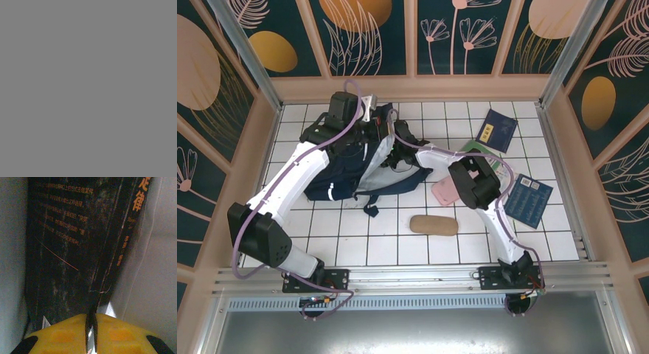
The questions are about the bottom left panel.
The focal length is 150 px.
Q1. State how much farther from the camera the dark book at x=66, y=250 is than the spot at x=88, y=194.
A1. About 2.5 cm

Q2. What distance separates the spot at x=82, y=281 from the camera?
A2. About 10.4 cm

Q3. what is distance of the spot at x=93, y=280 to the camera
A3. About 9.6 cm

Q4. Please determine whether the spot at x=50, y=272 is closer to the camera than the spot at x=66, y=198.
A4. No

